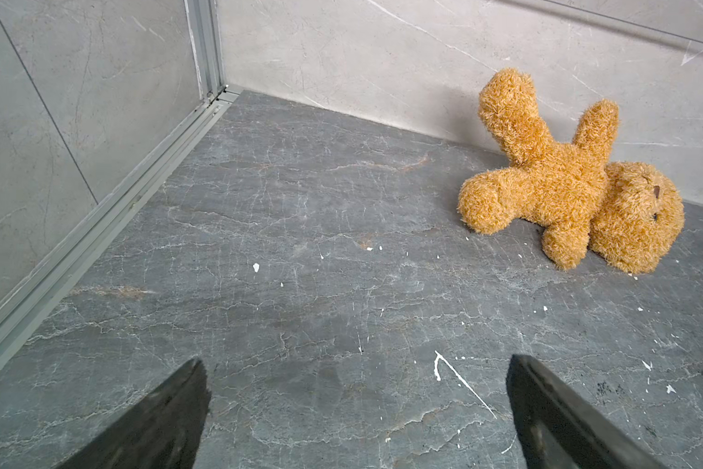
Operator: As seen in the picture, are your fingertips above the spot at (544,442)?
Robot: Yes
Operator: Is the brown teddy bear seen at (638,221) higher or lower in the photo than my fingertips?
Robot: Higher
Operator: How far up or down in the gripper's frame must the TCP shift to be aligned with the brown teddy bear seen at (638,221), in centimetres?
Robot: 9.6 cm down
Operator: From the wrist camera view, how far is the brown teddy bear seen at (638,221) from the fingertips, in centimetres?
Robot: Roughly 43.9 cm
